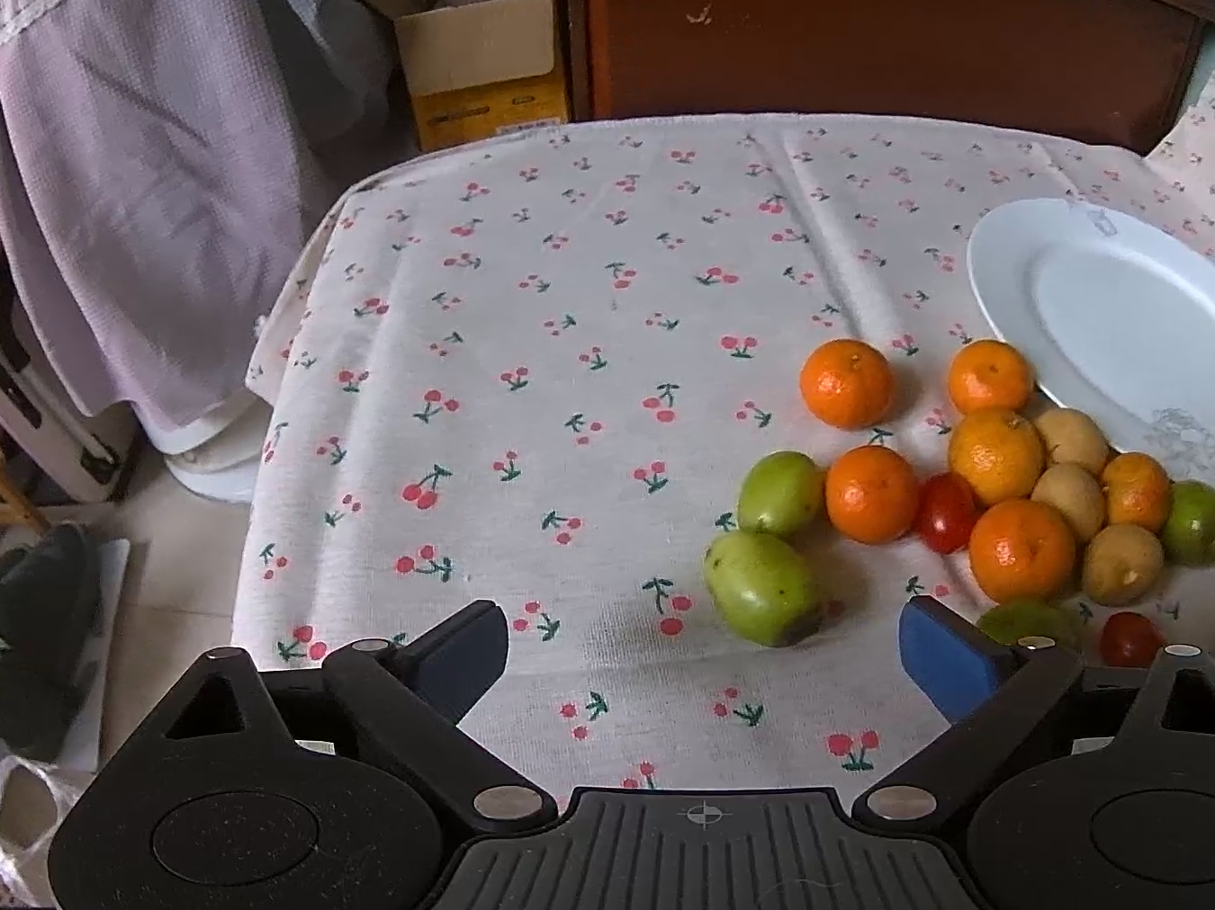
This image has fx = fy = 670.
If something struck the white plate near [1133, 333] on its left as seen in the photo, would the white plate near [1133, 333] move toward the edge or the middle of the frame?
The edge
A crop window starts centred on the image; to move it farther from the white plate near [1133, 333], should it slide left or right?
Left
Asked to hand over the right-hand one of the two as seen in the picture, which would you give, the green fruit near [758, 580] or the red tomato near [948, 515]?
The red tomato
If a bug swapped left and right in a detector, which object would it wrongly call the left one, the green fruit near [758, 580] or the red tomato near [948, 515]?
The red tomato
